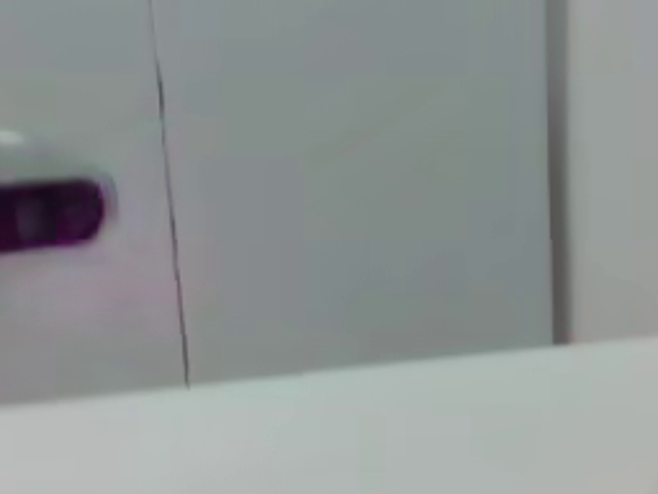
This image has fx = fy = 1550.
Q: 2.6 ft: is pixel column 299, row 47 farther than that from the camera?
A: Yes.
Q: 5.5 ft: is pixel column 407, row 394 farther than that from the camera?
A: No.
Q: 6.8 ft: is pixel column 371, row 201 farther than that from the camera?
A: No.
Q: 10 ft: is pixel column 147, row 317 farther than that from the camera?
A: No.
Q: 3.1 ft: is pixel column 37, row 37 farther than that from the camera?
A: Yes.
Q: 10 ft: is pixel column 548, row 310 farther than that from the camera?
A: No.
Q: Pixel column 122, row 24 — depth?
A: Approx. 4.4 ft.
